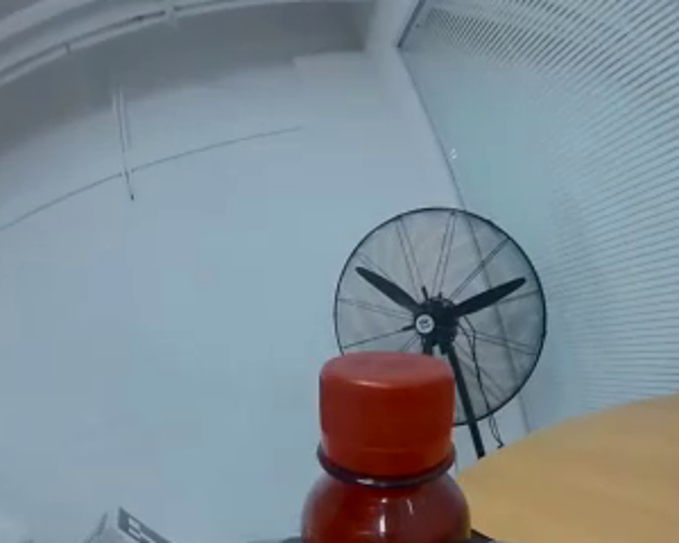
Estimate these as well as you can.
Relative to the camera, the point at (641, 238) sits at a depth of 73.6 centimeters.
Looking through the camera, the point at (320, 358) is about 145.2 centimeters away.
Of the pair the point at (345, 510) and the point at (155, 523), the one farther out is the point at (155, 523).
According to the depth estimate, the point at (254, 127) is 170.1 centimeters from the camera.
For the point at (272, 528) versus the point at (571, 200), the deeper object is the point at (272, 528).
